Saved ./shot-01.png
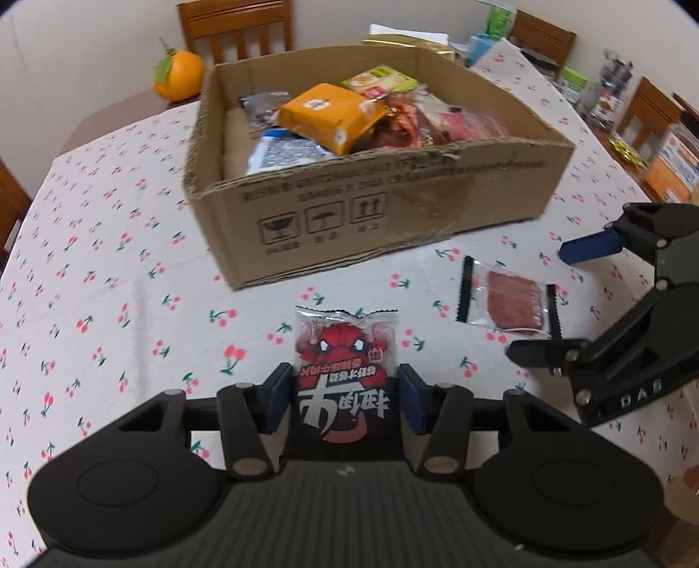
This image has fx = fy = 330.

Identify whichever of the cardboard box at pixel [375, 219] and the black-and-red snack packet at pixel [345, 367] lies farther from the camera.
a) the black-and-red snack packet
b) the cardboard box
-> b
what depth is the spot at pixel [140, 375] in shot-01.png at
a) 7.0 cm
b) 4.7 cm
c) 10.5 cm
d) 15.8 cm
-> d
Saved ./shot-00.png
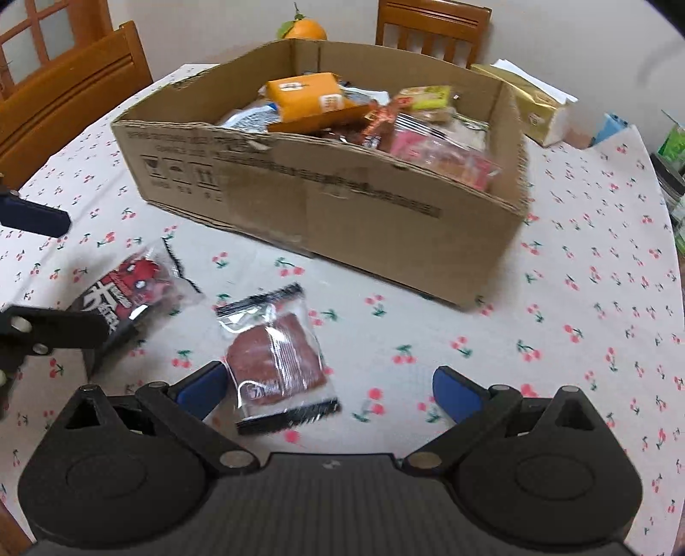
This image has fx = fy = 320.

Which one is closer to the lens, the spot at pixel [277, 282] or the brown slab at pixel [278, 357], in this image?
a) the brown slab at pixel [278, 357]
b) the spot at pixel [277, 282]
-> a
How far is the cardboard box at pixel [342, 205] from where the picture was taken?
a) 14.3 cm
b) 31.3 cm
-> a
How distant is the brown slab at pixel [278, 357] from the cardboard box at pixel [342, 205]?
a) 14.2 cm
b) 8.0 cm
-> b
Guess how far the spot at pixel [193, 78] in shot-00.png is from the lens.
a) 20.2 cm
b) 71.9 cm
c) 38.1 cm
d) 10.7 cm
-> a
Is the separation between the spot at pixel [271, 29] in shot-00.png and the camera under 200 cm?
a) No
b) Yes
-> b
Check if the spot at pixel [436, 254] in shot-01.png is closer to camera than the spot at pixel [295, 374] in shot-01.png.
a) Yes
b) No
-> b
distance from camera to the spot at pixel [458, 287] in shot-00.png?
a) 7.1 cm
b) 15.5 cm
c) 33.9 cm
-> b
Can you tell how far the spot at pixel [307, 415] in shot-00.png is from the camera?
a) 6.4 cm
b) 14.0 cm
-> b
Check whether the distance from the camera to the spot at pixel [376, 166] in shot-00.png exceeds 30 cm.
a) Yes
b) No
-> b
